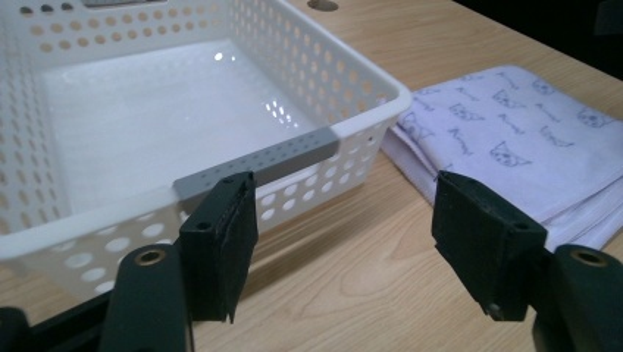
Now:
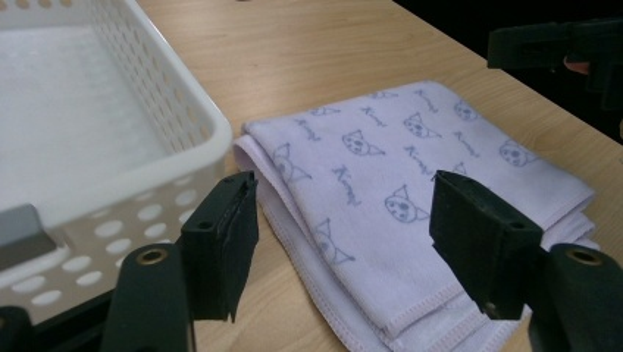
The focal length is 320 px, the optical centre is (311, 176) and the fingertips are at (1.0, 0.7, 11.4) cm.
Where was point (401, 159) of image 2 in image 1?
[497, 123]
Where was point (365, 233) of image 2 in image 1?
[480, 173]
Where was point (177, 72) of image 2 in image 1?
[350, 55]
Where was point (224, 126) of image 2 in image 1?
[404, 90]
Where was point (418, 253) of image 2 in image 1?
[524, 184]
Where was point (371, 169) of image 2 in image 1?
[476, 130]
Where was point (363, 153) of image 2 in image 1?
[468, 119]
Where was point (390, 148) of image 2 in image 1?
[487, 115]
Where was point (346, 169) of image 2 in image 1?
[458, 129]
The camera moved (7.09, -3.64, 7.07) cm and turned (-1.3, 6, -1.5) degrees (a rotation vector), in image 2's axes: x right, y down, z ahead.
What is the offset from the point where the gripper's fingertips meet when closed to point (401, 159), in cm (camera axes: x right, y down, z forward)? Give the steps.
In image 1: (497, 123)
Lens distortion: small
Without the rotation = (497, 123) rotated by (1.3, -6, 1.5) degrees = (457, 123)
Shift in x = 457 - 401 = 56 px
Pixels from centre = 457 - 311 = 146 px
Depth = (focal length × move right - pixels from centre × move ahead) / shift = (320 × 7.09 - 146 × 7.07) / 56 = (2268.8 - 1032.22) / 56 = 1236.58 / 56 = 22.1 cm
Right of the camera = (x - centre x) × depth / focal length = (401 - 311) × 22.1 / 320 = 6.2 cm
Down from the camera = (y - centre y) × depth / focal length = (159 - 176) × 22.1 / 320 = -1.2 cm
From the fingertips = (right, down, depth) - fingertips = (6.2, -1.2, 22.1) - (1.0, 0.7, 11.4) = (5.2, -1.9, 10.7) cm
If I closed now, would that point be between the fingertips? no
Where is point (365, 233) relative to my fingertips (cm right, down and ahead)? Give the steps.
In image 1: (480, 173)
Lens distortion: small
Without the rotation = (480, 173) rotated by (1.3, -6, 1.5) degrees = (439, 170)
Shift in x = 439 - 365 = 74 px
Pixels from centre = 439 - 311 = 128 px
Depth = (focal length × move right - pixels from centre × move ahead) / shift = (320 × 7.09 - 128 × 7.07) / 74 = (2268.8 - 904.96) / 74 = 1363.84 / 74 = 18.4 cm
Right of the camera = (x - centre x) × depth / focal length = (365 - 311) × 18.4 / 320 = 3.1 cm
Down from the camera = (y - centre y) × depth / focal length = (233 - 176) × 18.4 / 320 = 3.3 cm
From the fingertips = (right, down, depth) - fingertips = (3.1, 3.3, 18.4) - (1.0, 0.7, 11.4) = (2.1, 2.6, 7.0) cm
If I closed now, would that point be between the fingertips? no
